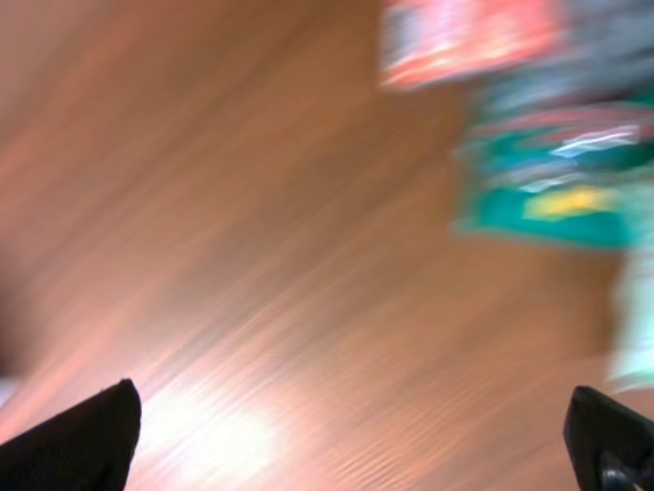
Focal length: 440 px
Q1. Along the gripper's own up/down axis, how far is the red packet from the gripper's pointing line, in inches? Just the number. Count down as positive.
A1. -3

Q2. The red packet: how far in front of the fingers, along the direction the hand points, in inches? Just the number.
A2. 8

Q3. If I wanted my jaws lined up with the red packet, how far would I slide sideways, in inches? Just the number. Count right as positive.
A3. 2

